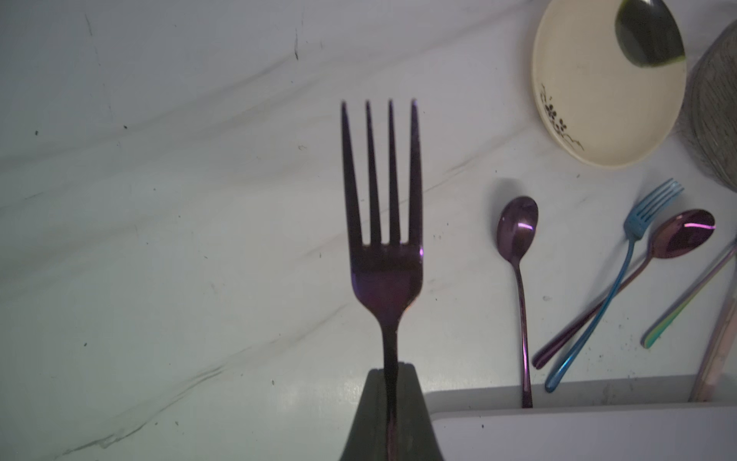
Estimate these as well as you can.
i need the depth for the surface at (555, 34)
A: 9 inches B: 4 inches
A
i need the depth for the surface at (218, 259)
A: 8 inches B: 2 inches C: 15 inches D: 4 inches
A
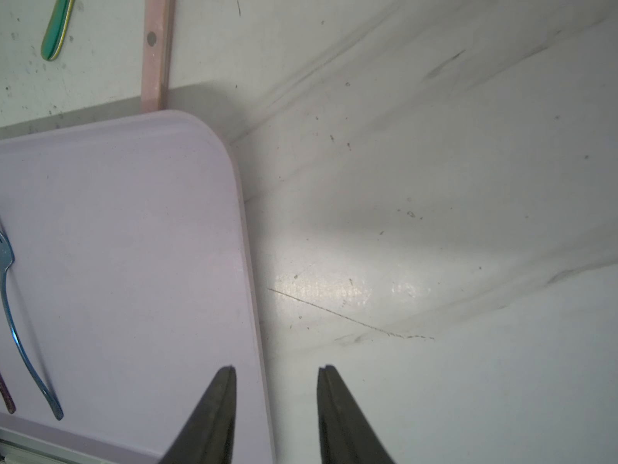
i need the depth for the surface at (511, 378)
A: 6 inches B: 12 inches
A
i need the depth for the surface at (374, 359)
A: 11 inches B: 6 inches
B
